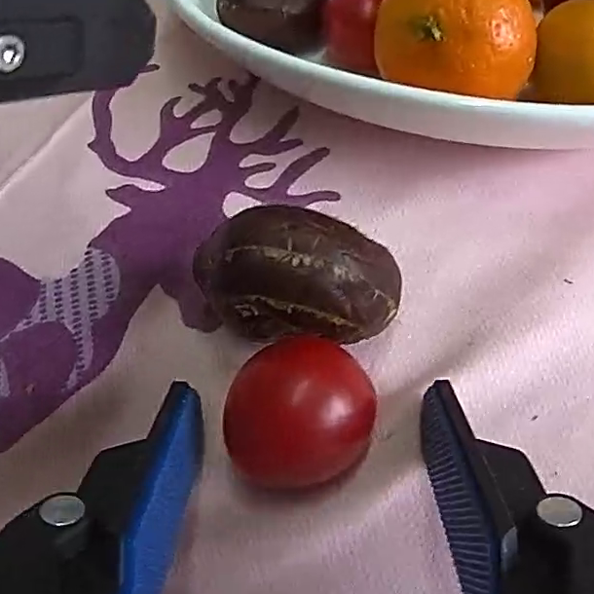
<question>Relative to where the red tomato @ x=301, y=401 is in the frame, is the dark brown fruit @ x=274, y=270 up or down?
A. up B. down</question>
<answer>A.</answer>
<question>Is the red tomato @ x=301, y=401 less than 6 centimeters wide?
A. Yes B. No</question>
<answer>A.</answer>
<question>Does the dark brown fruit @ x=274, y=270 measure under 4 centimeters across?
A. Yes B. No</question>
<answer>A.</answer>
